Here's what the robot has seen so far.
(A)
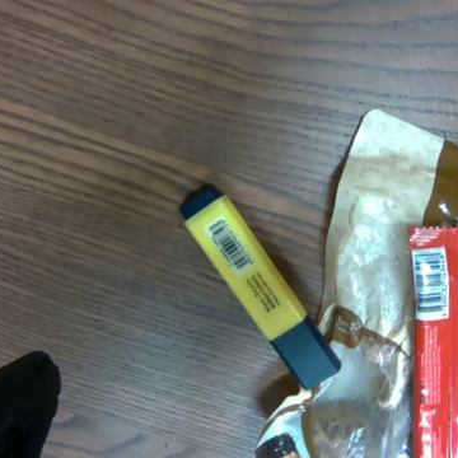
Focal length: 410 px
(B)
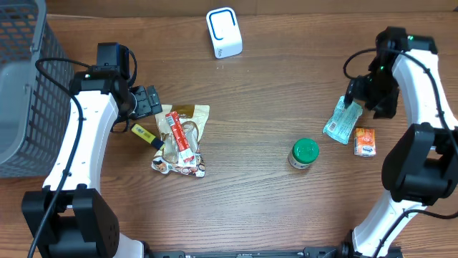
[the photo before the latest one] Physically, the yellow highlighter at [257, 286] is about 11.7 centimetres in length.
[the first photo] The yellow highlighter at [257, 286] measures 2.4 centimetres across.
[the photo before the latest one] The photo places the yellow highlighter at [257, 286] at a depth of 20.7 centimetres.
